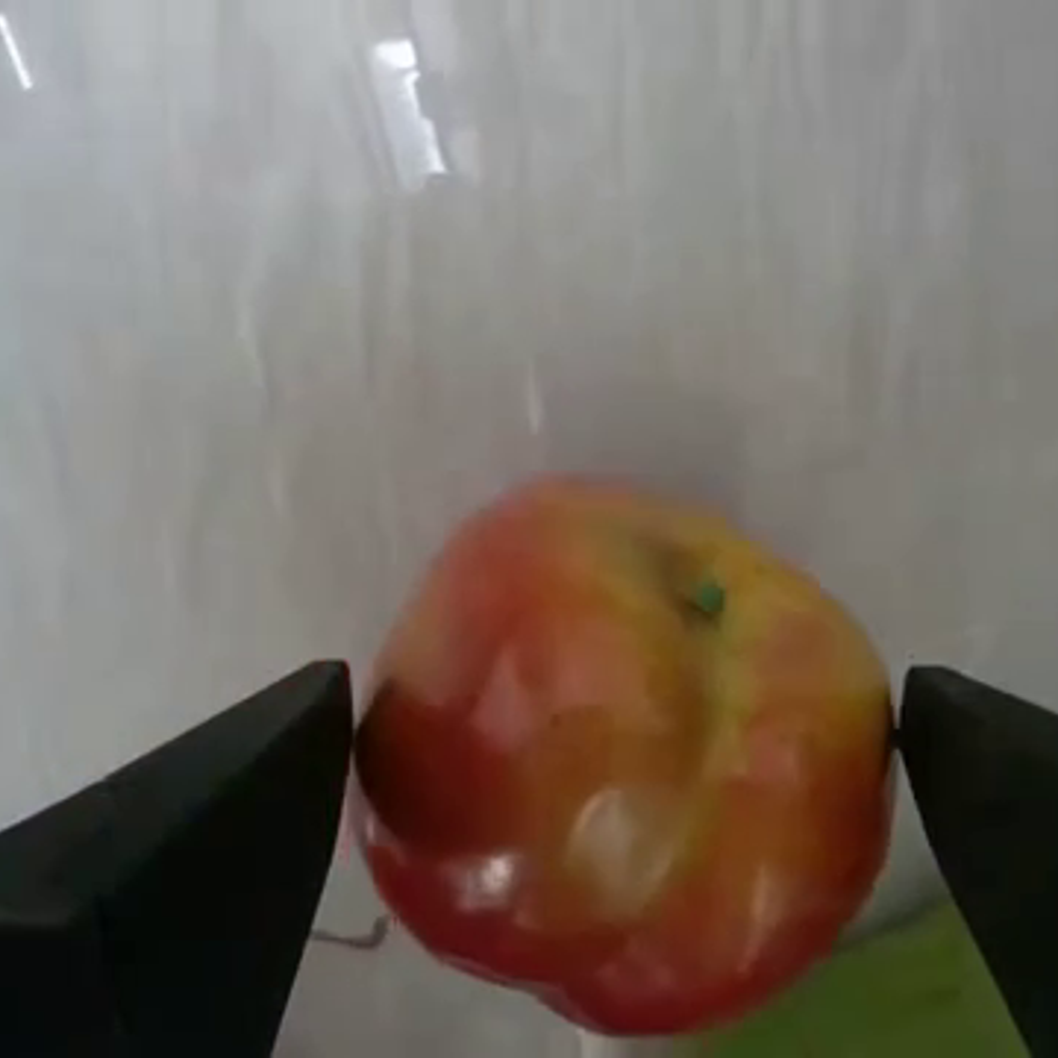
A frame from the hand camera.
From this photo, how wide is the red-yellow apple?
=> 2.3 inches
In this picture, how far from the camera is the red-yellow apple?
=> 3.7 inches
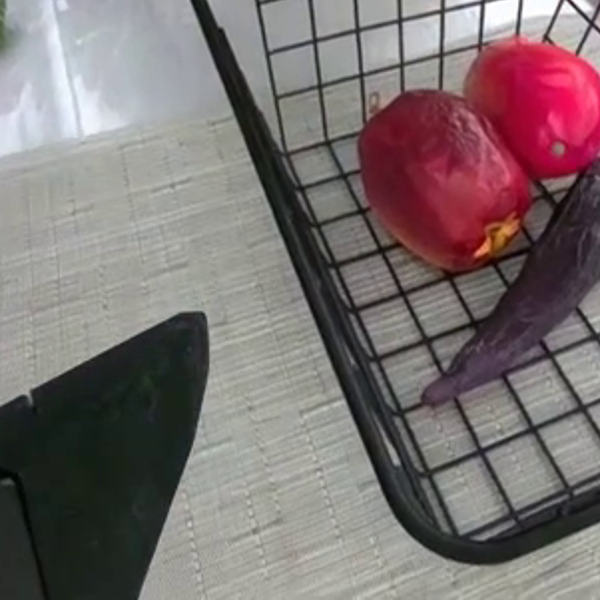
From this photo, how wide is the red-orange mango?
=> 2.6 inches
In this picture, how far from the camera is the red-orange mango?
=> 11.5 inches
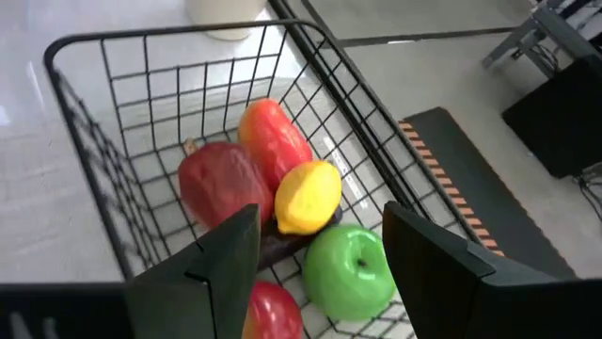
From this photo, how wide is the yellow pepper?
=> 2.1 inches
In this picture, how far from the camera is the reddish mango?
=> 11.2 inches
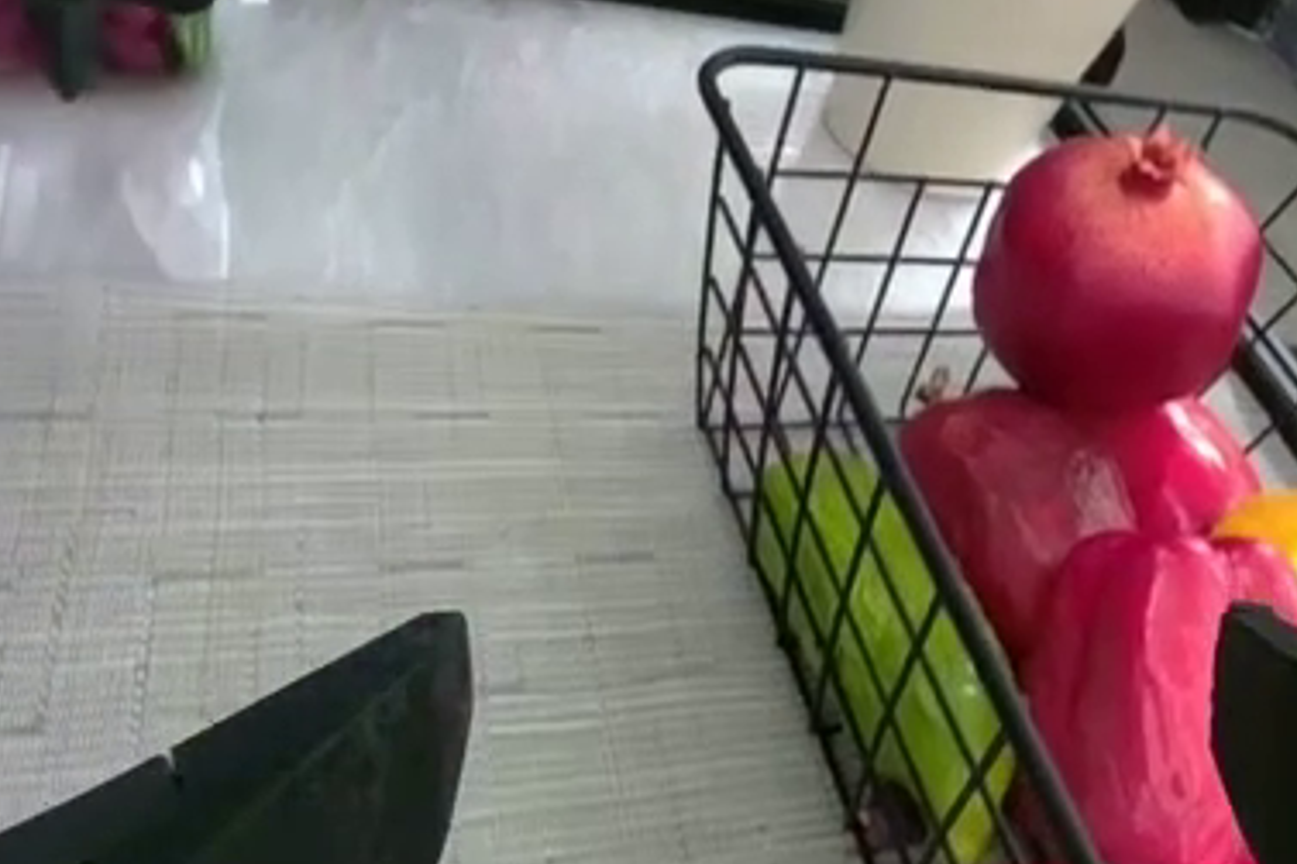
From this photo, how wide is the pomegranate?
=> 2.8 inches
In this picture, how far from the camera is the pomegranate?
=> 11.6 inches
